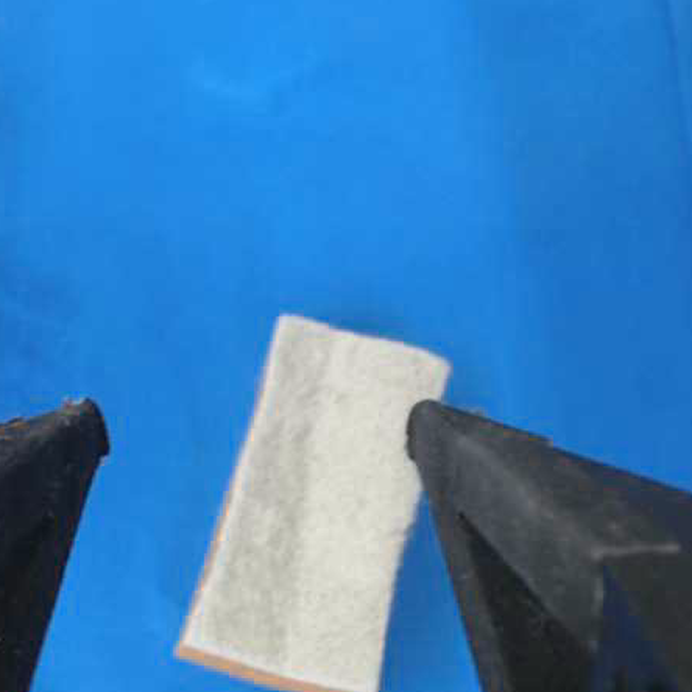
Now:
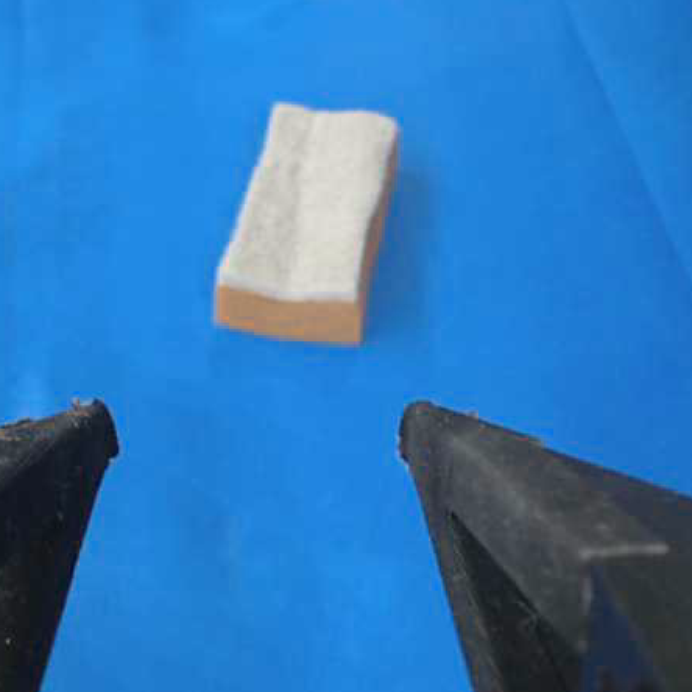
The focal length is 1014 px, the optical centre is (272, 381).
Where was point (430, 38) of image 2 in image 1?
[495, 173]
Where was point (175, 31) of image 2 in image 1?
[147, 116]
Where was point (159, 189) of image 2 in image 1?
[113, 403]
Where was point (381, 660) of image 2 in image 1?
out of view
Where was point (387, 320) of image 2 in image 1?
[406, 672]
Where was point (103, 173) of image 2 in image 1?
[37, 365]
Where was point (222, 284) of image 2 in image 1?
[190, 649]
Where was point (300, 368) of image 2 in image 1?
out of view
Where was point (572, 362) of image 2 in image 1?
out of view
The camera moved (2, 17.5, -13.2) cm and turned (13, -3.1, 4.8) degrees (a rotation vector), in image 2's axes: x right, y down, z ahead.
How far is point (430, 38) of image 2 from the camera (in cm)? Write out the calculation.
Same point in image 1: (495, 173)
Lens distortion: small
Corrected for the turn = (495, 173) rotated by (-13, 3.1, -4.8) degrees = (539, 385)
Shift in y = 385 - 38 = 347 px
Pixels from centre = 385 - 381 = 4 px
Depth = (focal length * move down - pixels from centre * move ahead) / shift = (1014 * 17.5 - 4 * (-13.2)) / 347 = (17745 - (-52.8)) / 347 = 17797.8 / 347 = 51.3 cm
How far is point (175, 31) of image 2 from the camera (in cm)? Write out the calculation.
Same point in image 1: (147, 116)
Lens distortion: small
Corrected for the turn = (147, 116) rotated by (-13, 3.1, -4.8) degrees = (194, 361)
Shift in y = 361 - 31 = 330 px
Pixels from centre = 361 - 381 = -20 px
Depth = (focal length * move down - pixels from centre * move ahead) / shift = (1014 * 17.5 - (-20) * (-13.2)) / 330 = (17745 - 264) / 330 = 17481 / 330 = 53.0 cm
